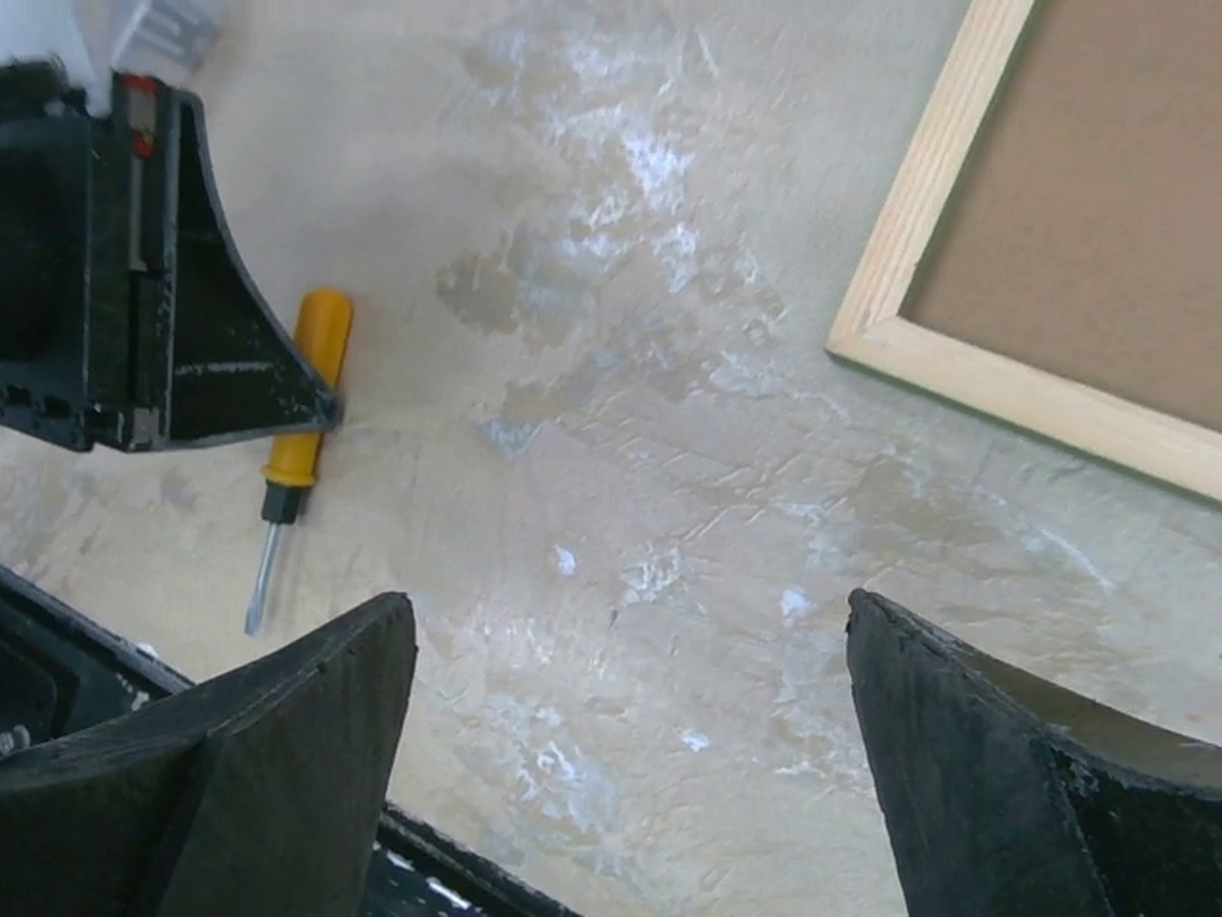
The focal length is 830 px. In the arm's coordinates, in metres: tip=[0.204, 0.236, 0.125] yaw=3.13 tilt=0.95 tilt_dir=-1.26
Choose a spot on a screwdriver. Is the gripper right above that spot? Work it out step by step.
Screwdriver: pixel (327, 306)
Going straight down, the gripper lands at: (777, 581)
Error right in the picture ~ -0.164 m
Error up in the picture ~ 0.097 m
Picture right, in the arm's axes = (cos(yaw), sin(yaw)) = (cos(3.13), sin(3.13)) = (-1.000, 0.012)
Picture up, in the arm's axes = (-sin(yaw), cos(yaw)) = (-0.012, -1.000)
Move = error right * picture right + error up * picture up = -0.164 * (-1.000, 0.012) + 0.097 * (-0.012, -1.000) = (0.163, -0.099) m
Goal = tip + move = (0.204, 0.236) + (0.163, -0.099) = (0.367, 0.137) m
Length of the move = sqrt(0.163**2 + (-0.099)**2) = 0.191 m
Lined up (within 0.02 m)? 0.191 >= 0.02, so no
